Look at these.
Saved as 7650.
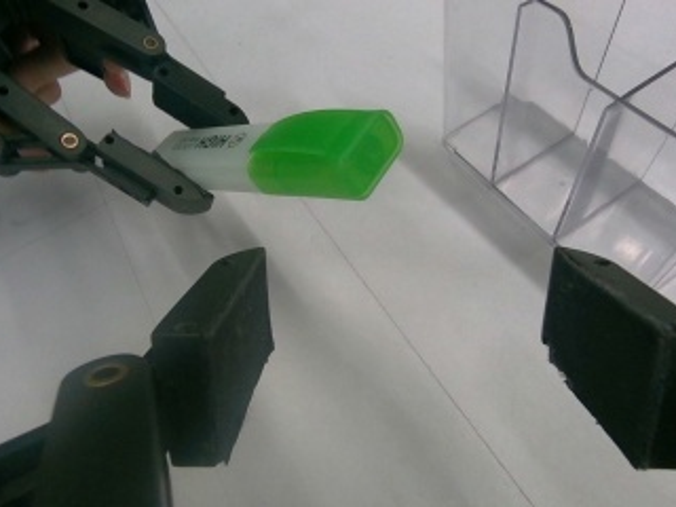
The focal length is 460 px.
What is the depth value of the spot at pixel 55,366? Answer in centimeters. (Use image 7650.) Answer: Approx. 21.8 centimetres.
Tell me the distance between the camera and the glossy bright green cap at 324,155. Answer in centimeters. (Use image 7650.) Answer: Approx. 11.4 centimetres.
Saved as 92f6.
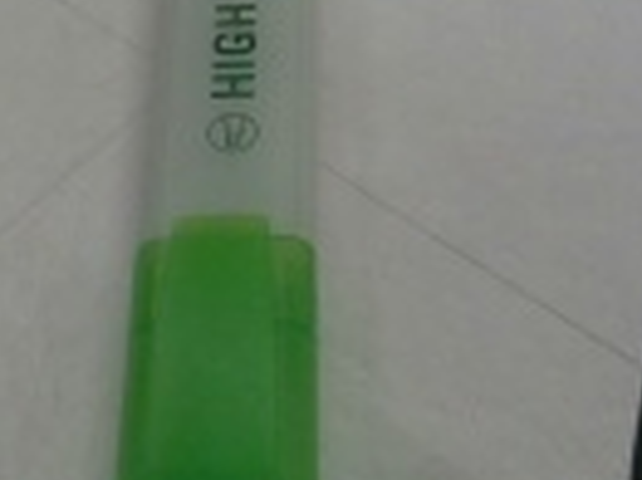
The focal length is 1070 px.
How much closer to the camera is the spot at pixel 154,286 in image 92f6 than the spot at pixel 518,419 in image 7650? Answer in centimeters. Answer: 3.5 centimetres.
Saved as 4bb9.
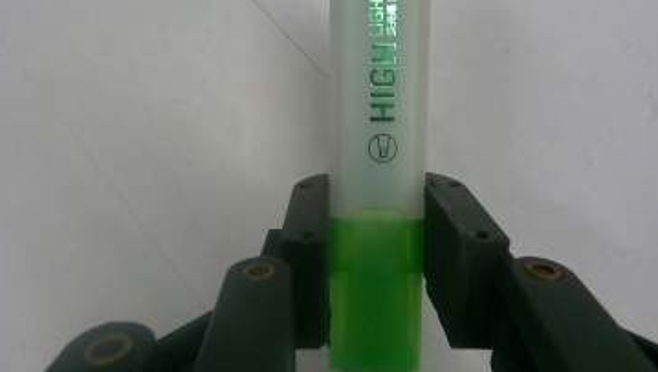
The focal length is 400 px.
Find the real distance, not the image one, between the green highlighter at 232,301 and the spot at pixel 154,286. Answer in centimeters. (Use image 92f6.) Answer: Approx. 1.1 centimetres.
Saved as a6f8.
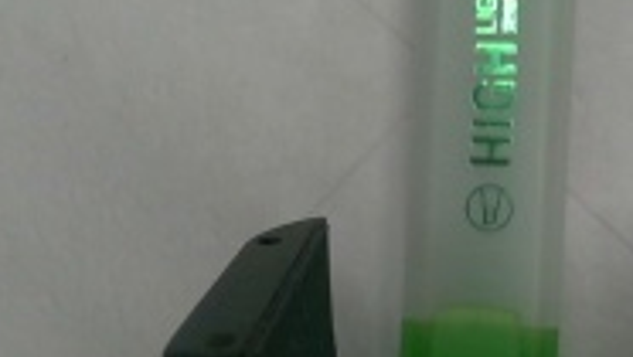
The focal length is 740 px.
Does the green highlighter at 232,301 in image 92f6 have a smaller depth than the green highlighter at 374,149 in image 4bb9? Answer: No.
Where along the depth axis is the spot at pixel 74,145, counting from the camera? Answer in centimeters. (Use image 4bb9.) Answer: Approx. 16.1 centimetres.
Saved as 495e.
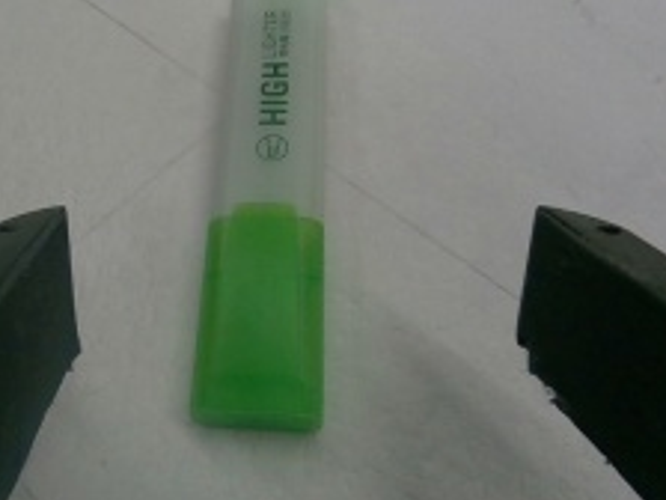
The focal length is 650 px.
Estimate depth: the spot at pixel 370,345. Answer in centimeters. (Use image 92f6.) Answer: Approx. 14.5 centimetres.
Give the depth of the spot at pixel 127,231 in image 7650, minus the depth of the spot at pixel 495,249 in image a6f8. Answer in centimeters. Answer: 14.8 centimetres.
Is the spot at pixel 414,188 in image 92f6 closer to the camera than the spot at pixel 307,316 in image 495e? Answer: No.
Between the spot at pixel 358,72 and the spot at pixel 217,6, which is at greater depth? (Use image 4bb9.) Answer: The spot at pixel 217,6.
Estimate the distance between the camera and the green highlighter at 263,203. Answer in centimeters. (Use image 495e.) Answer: Approx. 13.1 centimetres.
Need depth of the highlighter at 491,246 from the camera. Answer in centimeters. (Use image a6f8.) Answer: Approx. 10.6 centimetres.
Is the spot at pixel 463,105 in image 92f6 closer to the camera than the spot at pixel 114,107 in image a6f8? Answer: No.
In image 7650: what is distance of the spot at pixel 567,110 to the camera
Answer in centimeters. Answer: Approx. 15.1 centimetres.
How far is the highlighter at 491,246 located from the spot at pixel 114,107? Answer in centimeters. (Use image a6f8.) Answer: Approx. 7.3 centimetres.
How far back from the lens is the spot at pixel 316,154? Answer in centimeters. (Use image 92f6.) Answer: Approx. 15.8 centimetres.
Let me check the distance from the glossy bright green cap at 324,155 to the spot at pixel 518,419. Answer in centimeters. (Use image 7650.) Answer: Approx. 12.5 centimetres.
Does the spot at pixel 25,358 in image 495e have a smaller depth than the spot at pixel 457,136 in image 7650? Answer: Yes.
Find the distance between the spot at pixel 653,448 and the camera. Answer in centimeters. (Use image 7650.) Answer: Approx. 6.8 centimetres.
